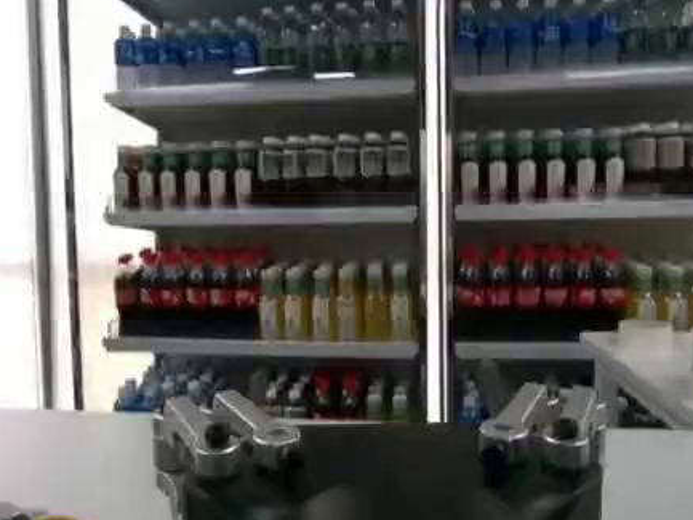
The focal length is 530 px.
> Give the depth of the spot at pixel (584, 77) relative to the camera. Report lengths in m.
Its depth is about 1.339 metres.
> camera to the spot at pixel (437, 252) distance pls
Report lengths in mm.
It's 1246 millimetres away.
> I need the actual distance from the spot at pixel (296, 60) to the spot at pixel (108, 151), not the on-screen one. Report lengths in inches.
They're about 40.7 inches apart.
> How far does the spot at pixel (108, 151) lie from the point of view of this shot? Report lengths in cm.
I'd estimate 212.6 centimetres.
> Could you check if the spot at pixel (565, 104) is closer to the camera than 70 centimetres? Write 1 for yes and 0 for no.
0
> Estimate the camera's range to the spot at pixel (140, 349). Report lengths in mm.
I'd say 1502 millimetres.
